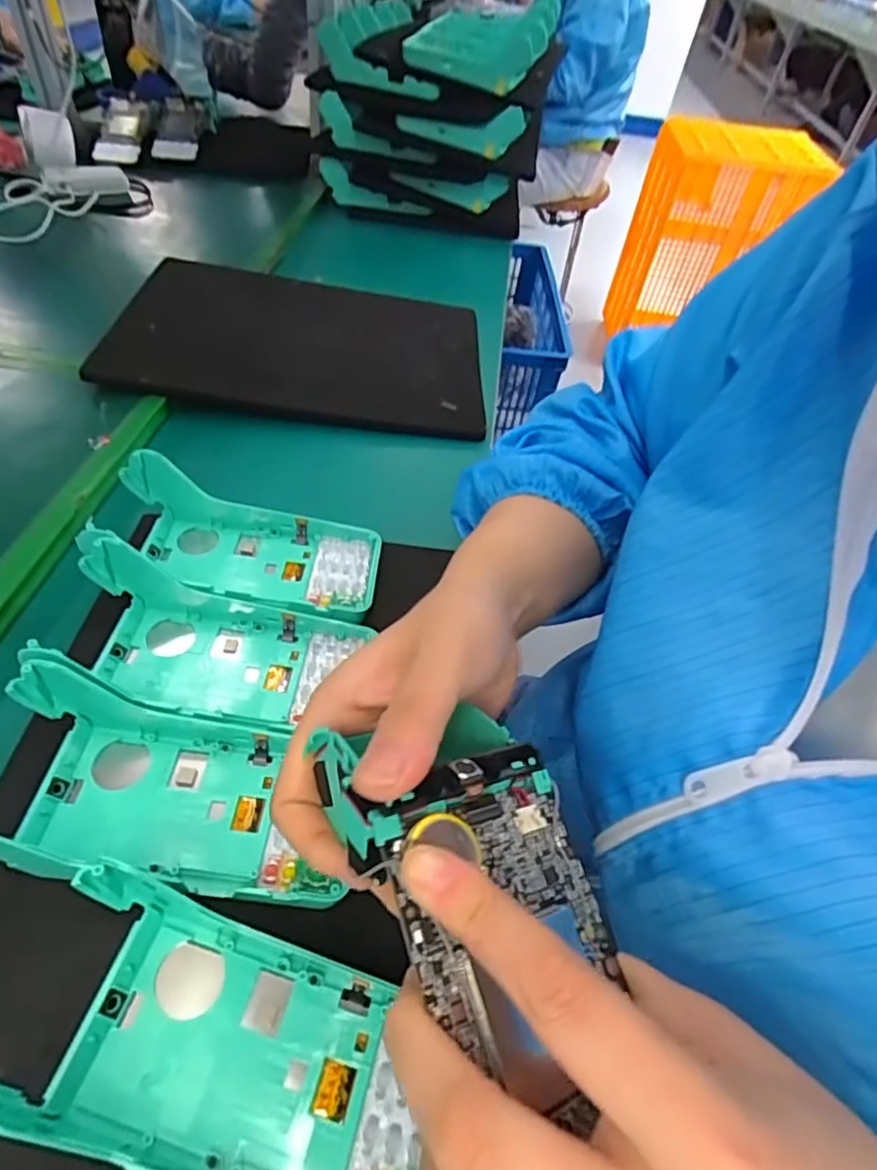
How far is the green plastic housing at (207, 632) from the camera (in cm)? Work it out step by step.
Opposite edges: (76, 538), (361, 646)
Physical size ≈ 16.5 cm
Size in pixels = sqrt((361 - 76)^2 + (646 - 538)^2) = 305 px
Focal length ≈ 600 px
Distance from the camera = focal length * physical size / size in pixels = 600 * 16.5 / 305 = 32.5 cm
